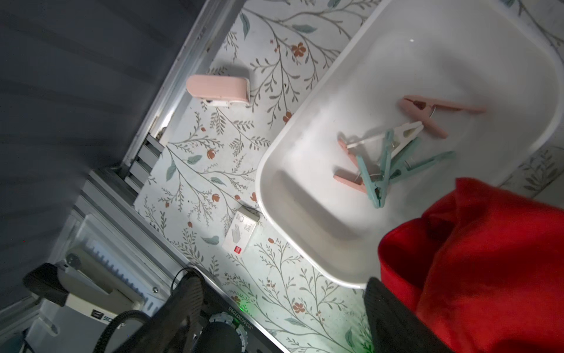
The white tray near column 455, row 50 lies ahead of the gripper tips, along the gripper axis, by 15.6 centimetres.
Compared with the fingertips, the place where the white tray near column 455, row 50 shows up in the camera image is higher.
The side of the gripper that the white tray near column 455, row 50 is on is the right.
